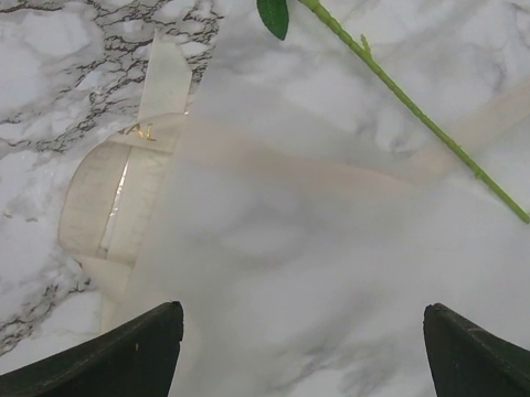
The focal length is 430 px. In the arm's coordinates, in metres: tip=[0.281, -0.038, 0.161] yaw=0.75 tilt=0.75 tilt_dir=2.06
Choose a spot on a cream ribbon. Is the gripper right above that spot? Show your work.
Cream ribbon: pixel (117, 197)
Where the gripper would land: (258, 255)
Gap right in the image ≈ -0.084 m
Gap up in the image ≈ 0.039 m
Image right, in the arm's axes = (cos(yaw), sin(yaw)) = (cos(0.75), sin(0.75)) = (0.732, 0.682)
Image up, in the arm's axes = (-sin(yaw), cos(yaw)) = (-0.682, 0.732)
Move = gap right * image right + gap up * image up = -0.084 * (0.732, 0.682) + 0.039 * (-0.682, 0.732) = (-0.088, -0.029) m
New position = tip + move = (0.281, -0.038) + (-0.088, -0.029) = (0.193, -0.067) m
Distance to move = sqrt((-0.088)^2 + (-0.029)^2) = 0.093 m
Lined up (within 0.02 m)? 0.093 >= 0.02, so no
